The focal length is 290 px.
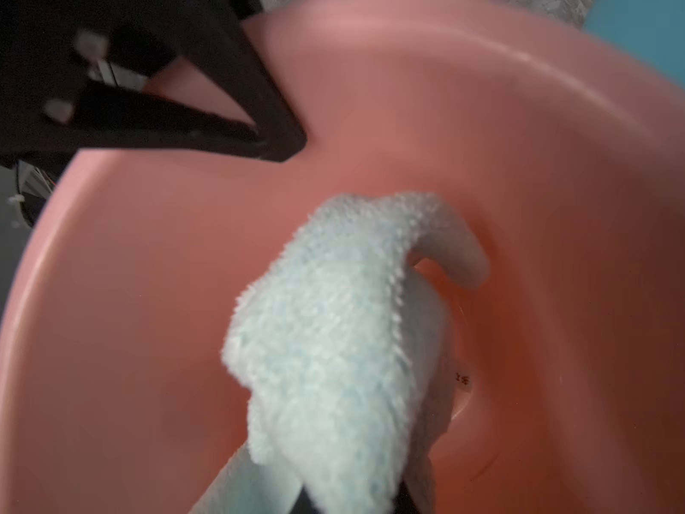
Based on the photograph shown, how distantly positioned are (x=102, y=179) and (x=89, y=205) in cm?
1.1

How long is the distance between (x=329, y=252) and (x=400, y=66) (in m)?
0.056

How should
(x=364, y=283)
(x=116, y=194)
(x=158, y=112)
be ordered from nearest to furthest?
(x=364, y=283) → (x=158, y=112) → (x=116, y=194)

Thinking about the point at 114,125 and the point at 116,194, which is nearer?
the point at 114,125

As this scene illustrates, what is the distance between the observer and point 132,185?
0.111 m

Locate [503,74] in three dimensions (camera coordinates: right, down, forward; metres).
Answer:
(0.041, -0.043, 0.070)

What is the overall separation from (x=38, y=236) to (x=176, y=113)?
0.073 metres

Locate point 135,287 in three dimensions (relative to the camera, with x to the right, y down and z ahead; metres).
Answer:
(-0.091, 0.013, 0.132)

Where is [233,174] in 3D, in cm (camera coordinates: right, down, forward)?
(-4.4, -3.2, 12.0)

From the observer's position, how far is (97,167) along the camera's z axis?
104 mm

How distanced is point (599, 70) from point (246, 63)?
0.084 metres

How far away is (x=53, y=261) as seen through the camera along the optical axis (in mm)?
111

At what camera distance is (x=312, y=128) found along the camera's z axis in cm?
10.8

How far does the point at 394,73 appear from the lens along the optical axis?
0.274ft

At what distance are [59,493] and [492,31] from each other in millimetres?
203

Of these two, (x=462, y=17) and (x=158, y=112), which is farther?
(x=158, y=112)

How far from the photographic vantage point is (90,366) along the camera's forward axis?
128 mm

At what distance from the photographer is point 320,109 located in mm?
100

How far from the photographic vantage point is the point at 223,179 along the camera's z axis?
12.1 centimetres

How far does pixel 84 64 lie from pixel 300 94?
0.054m

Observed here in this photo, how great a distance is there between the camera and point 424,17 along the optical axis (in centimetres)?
7.0

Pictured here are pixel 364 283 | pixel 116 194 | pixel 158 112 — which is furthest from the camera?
pixel 116 194

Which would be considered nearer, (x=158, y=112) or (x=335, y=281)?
(x=335, y=281)
